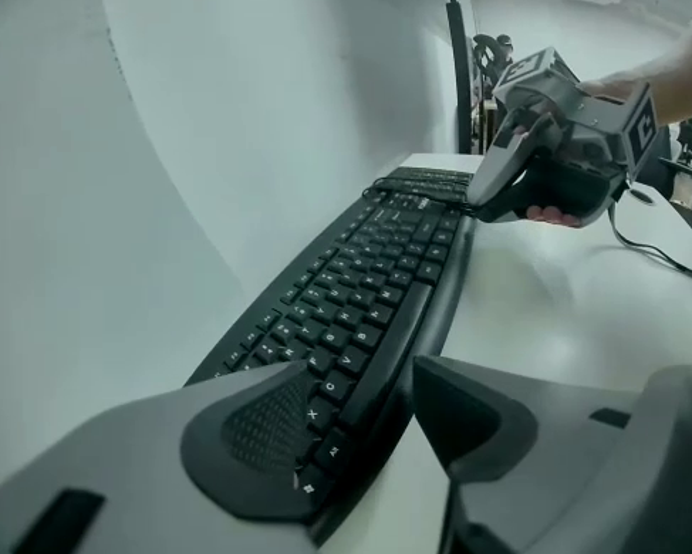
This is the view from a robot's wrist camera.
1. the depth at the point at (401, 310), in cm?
15
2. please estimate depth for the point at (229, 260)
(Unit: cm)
38
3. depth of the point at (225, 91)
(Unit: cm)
26
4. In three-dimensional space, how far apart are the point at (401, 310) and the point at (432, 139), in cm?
124
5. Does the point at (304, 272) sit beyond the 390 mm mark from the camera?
Nope.
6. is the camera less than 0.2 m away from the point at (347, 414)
Yep.
